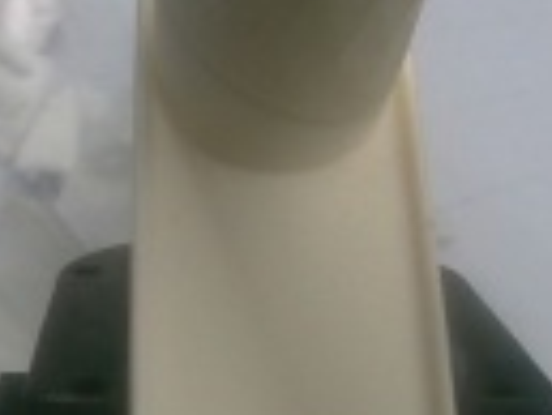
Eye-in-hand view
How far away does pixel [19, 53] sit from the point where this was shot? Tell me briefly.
0.216m, roughly.
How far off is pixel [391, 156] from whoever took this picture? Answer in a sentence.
The depth is 0.095m.
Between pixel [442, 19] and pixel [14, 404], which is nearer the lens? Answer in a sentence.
The nearer one is pixel [14, 404].
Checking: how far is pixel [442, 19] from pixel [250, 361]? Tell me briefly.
About 0.270m.
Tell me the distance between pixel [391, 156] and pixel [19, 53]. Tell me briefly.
Roughly 0.144m.
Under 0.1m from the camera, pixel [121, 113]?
no
